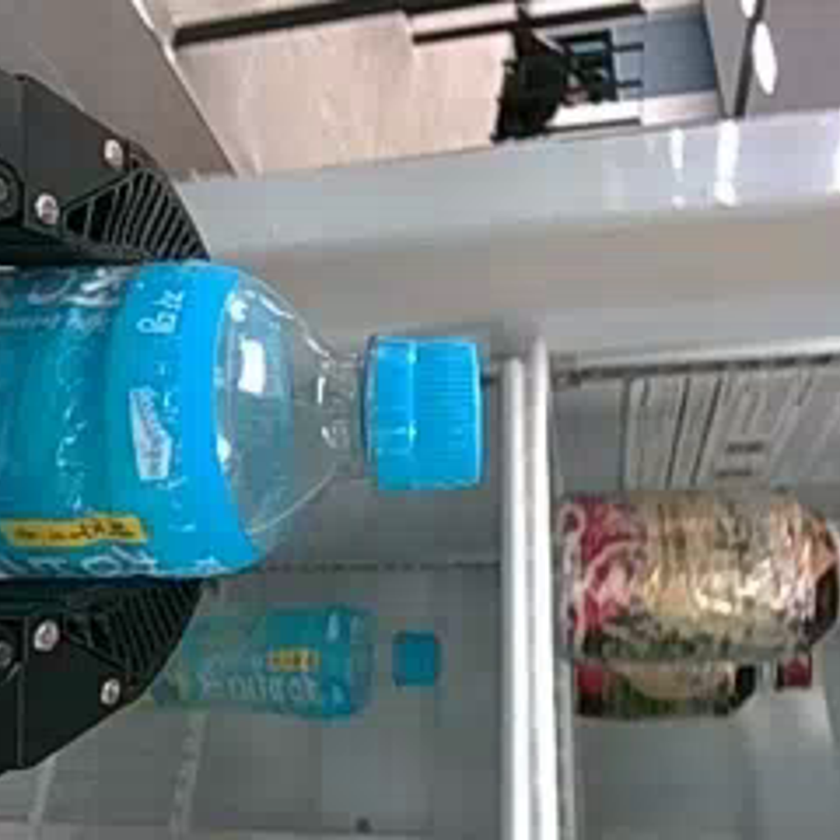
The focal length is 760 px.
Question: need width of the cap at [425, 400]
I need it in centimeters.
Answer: Close to 2.3 centimeters.

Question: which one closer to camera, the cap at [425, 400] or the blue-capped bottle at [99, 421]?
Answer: The blue-capped bottle is closer to the camera.

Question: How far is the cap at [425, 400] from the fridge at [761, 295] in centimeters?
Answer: ~17.6 centimeters

